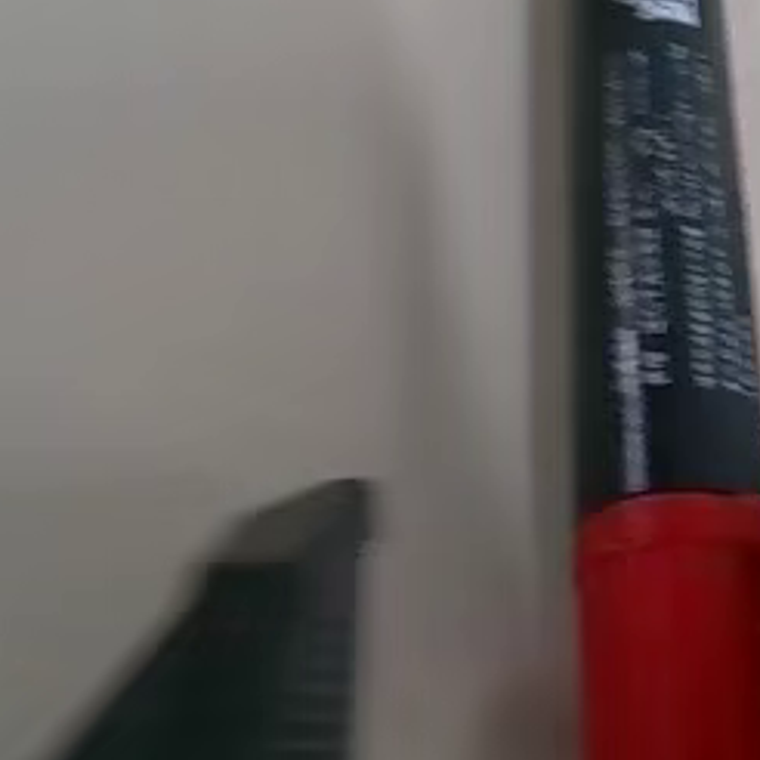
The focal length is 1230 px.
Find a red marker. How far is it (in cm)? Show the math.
Position in the image: (681, 545)
Edge pixels: (575, 385), (757, 381)
Span in pixels = sqrt((757 - 575)^2 + (385 - 381)^2) = 182 px
Actual span: about 1.6 cm
Depth = focal length * actual span / span in pixels = 1230 * 1.6 / 182 = 10.8 cm
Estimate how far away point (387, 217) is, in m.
0.13
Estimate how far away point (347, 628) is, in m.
0.09
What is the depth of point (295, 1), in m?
0.14
